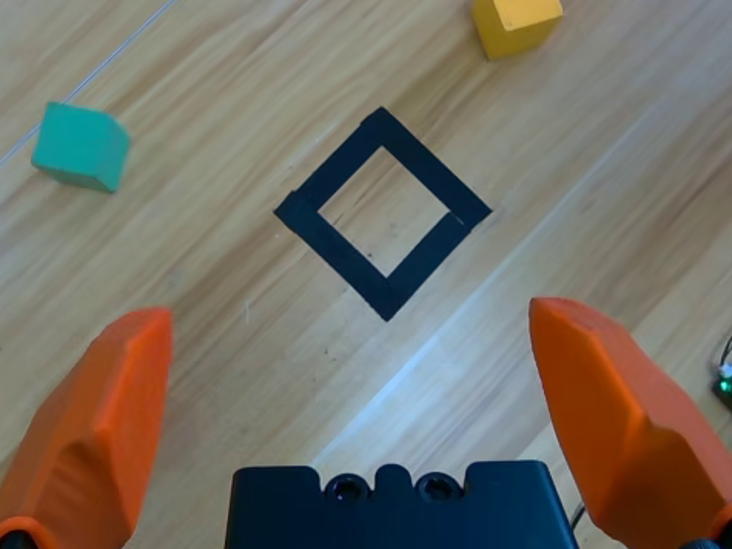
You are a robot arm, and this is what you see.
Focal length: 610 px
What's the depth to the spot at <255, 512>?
2.9 in or so.
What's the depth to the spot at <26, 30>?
15.6 in or so.
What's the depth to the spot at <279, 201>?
15.6 in or so.
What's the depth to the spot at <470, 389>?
15.4 in or so.
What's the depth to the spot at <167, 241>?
15.2 in or so.
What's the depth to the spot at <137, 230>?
15.2 in or so.
